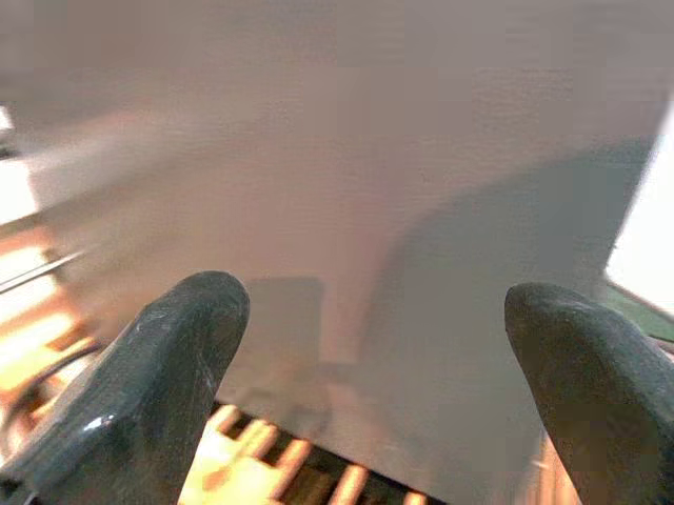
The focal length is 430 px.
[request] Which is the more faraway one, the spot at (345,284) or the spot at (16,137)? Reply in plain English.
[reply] Measured from the camera, the farther of the spot at (345,284) and the spot at (16,137) is the spot at (16,137).
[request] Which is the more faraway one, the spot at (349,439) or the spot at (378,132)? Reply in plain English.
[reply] Measured from the camera, the farther of the spot at (349,439) and the spot at (378,132) is the spot at (349,439).
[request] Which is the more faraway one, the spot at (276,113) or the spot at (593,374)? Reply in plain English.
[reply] Measured from the camera, the farther of the spot at (276,113) and the spot at (593,374) is the spot at (276,113).
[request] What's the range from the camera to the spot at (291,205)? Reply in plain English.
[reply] By my estimate, the spot at (291,205) is 206 mm from the camera.
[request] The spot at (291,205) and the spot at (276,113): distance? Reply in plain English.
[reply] The spot at (276,113) lies at a distance from the spot at (291,205) of about 43 mm.
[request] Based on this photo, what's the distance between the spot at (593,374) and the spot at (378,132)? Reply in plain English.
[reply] The spot at (378,132) lies at a distance from the spot at (593,374) of about 124 mm.
